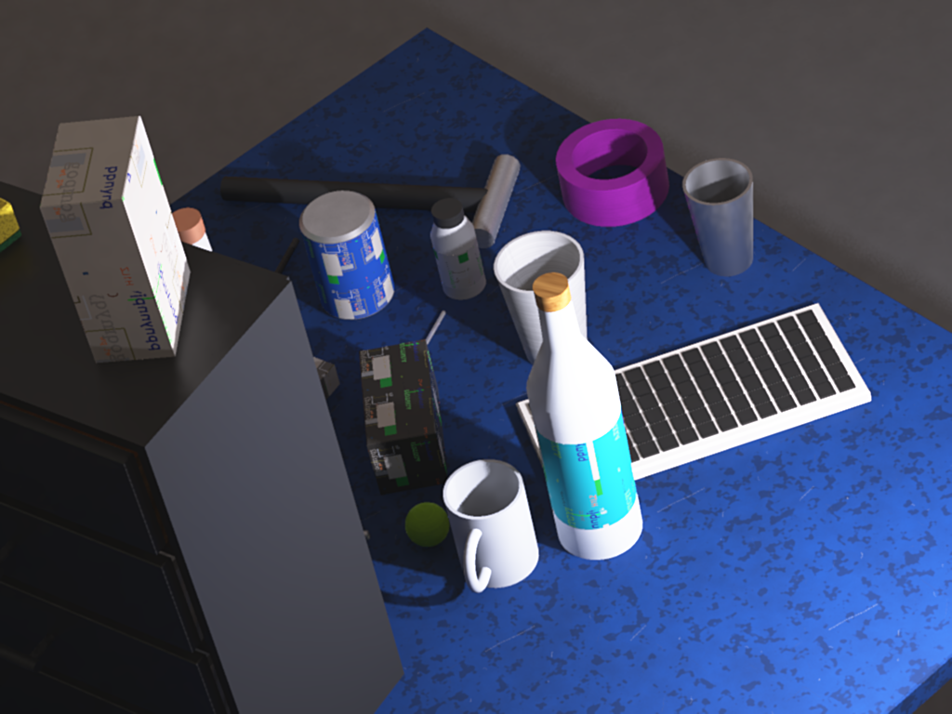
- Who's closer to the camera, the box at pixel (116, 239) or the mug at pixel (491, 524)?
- The box
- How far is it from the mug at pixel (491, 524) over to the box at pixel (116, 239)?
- About 1.9 ft
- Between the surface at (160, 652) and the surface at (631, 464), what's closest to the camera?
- The surface at (160, 652)
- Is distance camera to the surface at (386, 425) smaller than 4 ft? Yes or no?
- No
